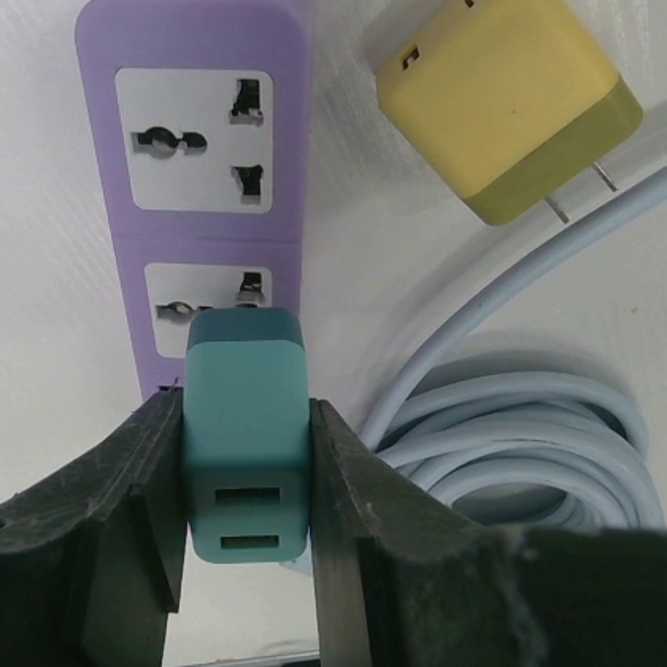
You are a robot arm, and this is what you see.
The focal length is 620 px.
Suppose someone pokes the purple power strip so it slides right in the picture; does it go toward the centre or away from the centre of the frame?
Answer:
toward the centre
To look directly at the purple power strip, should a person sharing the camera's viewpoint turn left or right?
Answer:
left
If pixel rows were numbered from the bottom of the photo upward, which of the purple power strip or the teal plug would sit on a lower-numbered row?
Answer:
the teal plug
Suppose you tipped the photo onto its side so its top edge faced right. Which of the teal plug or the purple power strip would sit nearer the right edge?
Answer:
the purple power strip
